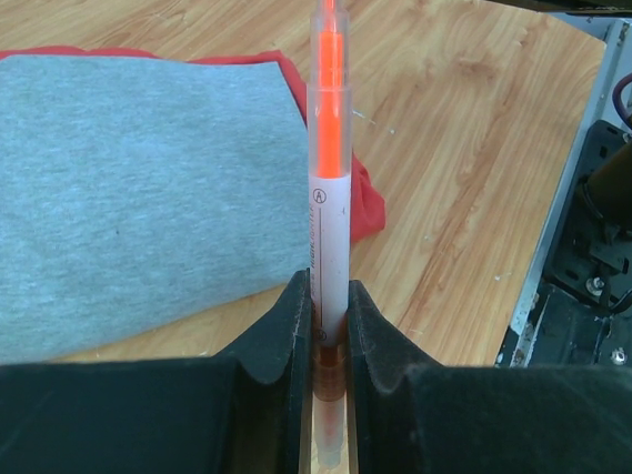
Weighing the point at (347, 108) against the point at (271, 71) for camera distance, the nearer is the point at (347, 108).
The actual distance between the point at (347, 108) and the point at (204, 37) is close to thirty-four centimetres.
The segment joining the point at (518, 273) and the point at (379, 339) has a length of twenty-six centimetres.
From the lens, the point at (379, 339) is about nine centimetres away.
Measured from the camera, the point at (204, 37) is thirty-eight centimetres away.
